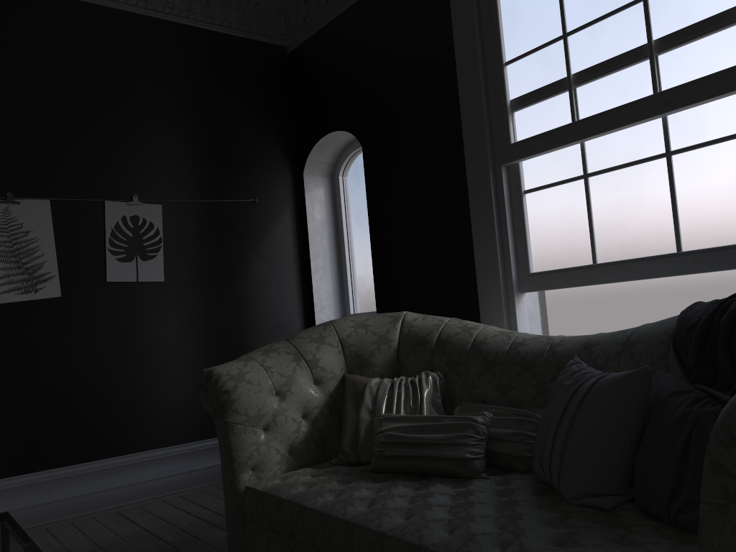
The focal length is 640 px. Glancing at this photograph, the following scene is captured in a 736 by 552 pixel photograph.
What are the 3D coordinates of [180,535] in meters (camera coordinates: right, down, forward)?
(-1.05, 1.38, 3.56)

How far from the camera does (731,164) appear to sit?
268 centimetres

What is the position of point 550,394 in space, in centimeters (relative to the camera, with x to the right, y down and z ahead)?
(75, 44, 263)

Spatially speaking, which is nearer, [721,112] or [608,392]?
[608,392]

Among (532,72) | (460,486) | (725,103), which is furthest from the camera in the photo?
(532,72)

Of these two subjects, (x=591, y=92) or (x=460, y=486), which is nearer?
(x=460, y=486)

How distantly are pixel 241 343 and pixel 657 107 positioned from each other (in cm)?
337

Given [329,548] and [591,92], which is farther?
[591,92]

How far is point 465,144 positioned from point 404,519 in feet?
7.59

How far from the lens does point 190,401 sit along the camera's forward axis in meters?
4.70

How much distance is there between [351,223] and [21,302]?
2.57m

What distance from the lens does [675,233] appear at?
287cm

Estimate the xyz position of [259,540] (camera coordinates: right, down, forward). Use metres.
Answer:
(-0.46, 1.08, 2.72)

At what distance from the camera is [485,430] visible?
2550 millimetres

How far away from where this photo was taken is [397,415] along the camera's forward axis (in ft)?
9.09

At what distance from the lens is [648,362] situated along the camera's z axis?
90.5 inches

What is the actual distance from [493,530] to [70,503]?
325 cm

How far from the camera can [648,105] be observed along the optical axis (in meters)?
2.87

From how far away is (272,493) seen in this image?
8.69 ft

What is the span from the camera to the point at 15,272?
4.08 metres

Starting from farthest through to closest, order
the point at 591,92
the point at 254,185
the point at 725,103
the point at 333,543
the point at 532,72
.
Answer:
the point at 254,185, the point at 532,72, the point at 591,92, the point at 725,103, the point at 333,543

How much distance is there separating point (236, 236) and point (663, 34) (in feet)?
10.9

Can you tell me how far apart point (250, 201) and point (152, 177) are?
80cm
